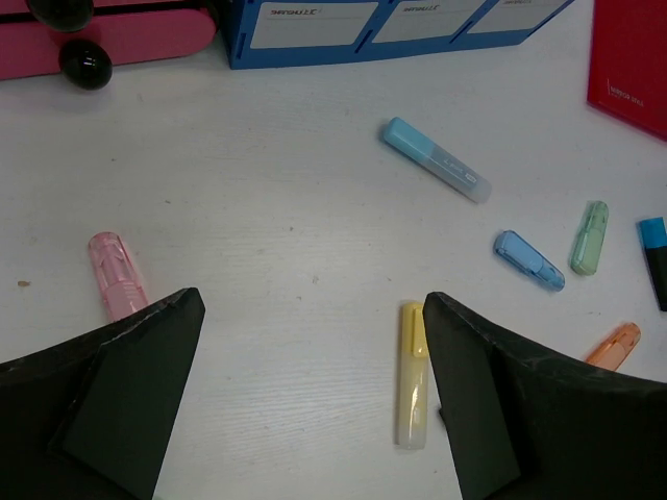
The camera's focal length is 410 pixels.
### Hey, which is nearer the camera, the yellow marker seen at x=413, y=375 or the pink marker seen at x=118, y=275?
The pink marker.

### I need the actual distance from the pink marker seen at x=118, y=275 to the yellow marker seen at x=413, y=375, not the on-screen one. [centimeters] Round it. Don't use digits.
Twenty-three centimetres.

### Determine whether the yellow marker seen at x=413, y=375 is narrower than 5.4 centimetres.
Yes.

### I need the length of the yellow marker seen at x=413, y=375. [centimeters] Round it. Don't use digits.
Twelve centimetres.

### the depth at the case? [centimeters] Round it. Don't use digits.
Twenty-eight centimetres.

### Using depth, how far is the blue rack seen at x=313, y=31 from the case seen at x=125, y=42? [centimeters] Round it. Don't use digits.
Thirteen centimetres.

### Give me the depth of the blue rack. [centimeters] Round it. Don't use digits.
Thirty centimetres.

